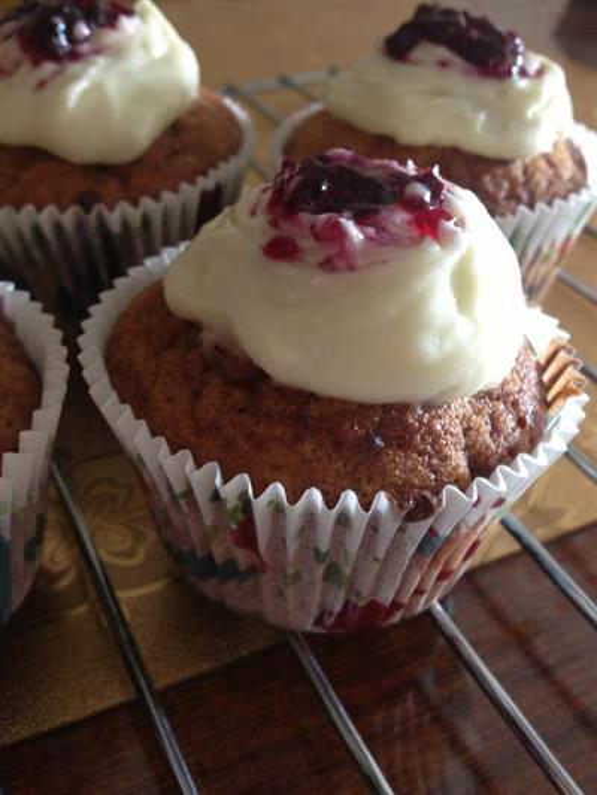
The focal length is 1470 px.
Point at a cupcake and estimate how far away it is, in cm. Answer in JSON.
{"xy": [332, 391], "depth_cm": 20.8}
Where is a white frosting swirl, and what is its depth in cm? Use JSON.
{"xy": [361, 309], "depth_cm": 20.6}
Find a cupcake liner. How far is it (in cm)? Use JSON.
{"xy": [312, 533], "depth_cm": 21.2}
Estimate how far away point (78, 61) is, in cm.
27.5
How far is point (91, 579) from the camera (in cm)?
24.1
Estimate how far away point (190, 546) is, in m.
0.230
